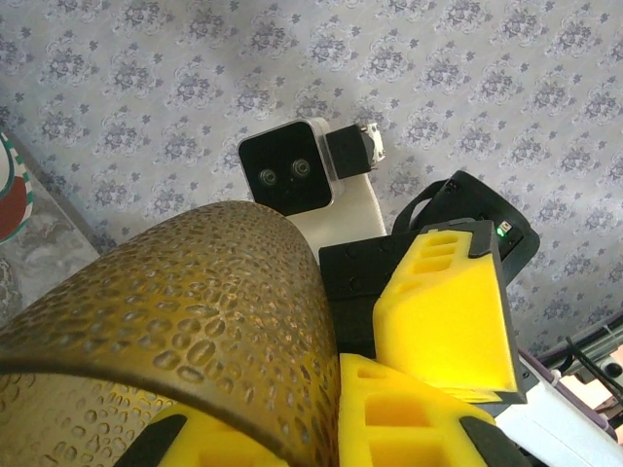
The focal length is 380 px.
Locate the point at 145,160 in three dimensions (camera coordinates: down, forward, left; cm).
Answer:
(-11.0, 56.7, 25.4)

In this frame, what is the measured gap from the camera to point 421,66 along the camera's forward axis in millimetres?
563

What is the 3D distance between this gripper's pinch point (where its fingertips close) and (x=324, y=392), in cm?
2.9

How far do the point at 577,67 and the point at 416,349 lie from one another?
680 millimetres

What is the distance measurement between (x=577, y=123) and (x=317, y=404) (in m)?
0.709

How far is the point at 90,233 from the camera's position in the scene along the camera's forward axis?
58.8 cm

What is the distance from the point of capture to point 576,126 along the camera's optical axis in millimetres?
601

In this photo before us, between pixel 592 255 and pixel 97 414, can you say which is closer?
pixel 97 414

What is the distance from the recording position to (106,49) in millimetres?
525

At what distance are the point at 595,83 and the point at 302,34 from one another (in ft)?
1.500

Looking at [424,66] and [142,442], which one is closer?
[142,442]

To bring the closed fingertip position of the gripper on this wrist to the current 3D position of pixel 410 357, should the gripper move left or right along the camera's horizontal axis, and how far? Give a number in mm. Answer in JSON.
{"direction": "right", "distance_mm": 20}

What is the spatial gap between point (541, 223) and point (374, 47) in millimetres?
399

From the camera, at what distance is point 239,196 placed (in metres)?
0.591

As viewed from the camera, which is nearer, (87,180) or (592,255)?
(87,180)

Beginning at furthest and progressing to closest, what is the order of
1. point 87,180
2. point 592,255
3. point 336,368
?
point 592,255 > point 87,180 > point 336,368

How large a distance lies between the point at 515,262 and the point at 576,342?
59.4 cm

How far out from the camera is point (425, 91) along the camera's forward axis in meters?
0.572

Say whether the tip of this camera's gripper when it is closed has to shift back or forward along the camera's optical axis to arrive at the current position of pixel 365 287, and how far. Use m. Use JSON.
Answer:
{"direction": "forward", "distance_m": 0.073}

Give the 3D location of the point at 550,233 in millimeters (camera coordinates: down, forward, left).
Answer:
(0, 645, -399)

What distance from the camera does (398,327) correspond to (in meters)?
0.085

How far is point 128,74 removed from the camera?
1.756ft

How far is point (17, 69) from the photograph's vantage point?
0.524 metres

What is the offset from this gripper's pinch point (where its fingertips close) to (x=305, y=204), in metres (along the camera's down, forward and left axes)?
(-0.049, 0.090, 0.007)

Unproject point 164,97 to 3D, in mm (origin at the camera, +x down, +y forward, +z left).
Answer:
(-196, 547, 219)

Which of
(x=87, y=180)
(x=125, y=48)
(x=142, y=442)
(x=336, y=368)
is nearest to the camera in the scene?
(x=142, y=442)

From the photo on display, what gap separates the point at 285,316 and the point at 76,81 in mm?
614
